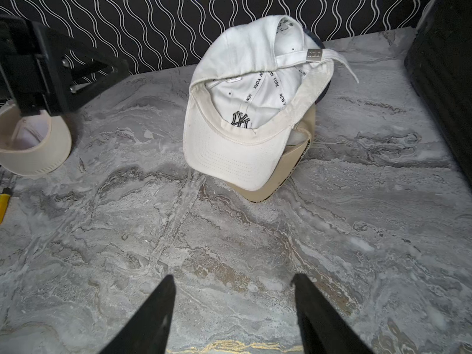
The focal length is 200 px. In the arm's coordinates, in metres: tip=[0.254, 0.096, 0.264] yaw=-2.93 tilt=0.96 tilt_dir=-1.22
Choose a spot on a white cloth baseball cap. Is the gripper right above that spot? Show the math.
White cloth baseball cap: at (263, 71)
Where the gripper would land: (267, 286)
Gap right in the image: about 0.020 m (measured in the arm's xy plane; from this camera angle, the point appears left of the landing spot)
Gap up in the image: about 0.274 m
Image right, in the arm's axes = (cos(yaw), sin(yaw)) = (cos(-2.93), sin(-2.93)) = (-0.978, -0.210)
Image up, in the arm's axes = (-sin(yaw), cos(yaw)) = (0.210, -0.978)
Move = gap right * image right + gap up * image up = 0.020 * (-0.978, -0.210) + 0.274 * (0.210, -0.978) = (0.038, -0.272) m
Target = tip + move = (0.254, 0.096) + (0.038, -0.272) = (0.292, -0.176) m
Distance to move = sqrt(0.038^2 + (-0.272)^2) = 0.275 m
Lined up (within 0.02 m)? 0.275 >= 0.02, so no
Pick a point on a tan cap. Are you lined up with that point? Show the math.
Tan cap: at (293, 154)
Where the gripper would land: (267, 286)
Gap right in the image: about 0.055 m
Gap up in the image: about 0.170 m
Image right, in the arm's axes = (cos(yaw), sin(yaw)) = (cos(-2.93), sin(-2.93)) = (-0.978, -0.210)
Image up, in the arm's axes = (-sin(yaw), cos(yaw)) = (0.210, -0.978)
Move = gap right * image right + gap up * image up = 0.055 * (-0.978, -0.210) + 0.170 * (0.210, -0.978) = (-0.018, -0.178) m
Target = tip + move = (0.254, 0.096) + (-0.018, -0.178) = (0.236, -0.082) m
Distance to move = sqrt((-0.018)^2 + (-0.178)^2) = 0.179 m
Lined up (within 0.02 m)? 0.179 >= 0.02, so no
